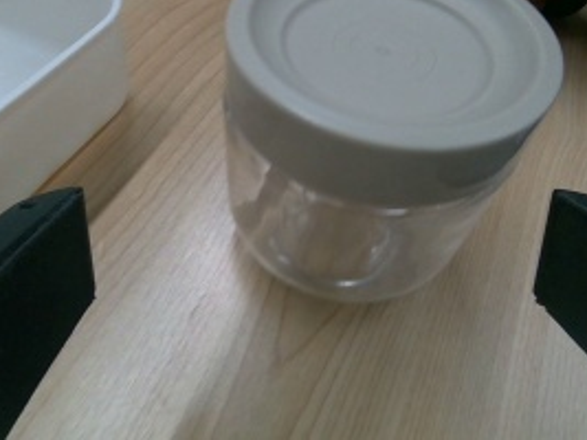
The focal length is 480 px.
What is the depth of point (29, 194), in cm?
17.5
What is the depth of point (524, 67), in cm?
11.0
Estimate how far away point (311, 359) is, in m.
0.151
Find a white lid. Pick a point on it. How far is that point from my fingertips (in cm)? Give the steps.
Where the fingertips would meet: at (313, 208), depth ≈ 11.4 cm
White lid: at (396, 67), depth ≈ 11.4 cm
Ahead = object depth − fingertip depth = 11.4 − 11.4 = 0.0 cm
Right of the fingertips ≈ 2.0 cm
Down from the fingertips ≈ -3.4 cm
Total distance = √(ahead² + right² + down²) = √(0.0² + 2.0² + (-3.4)²) = 3.9 cm
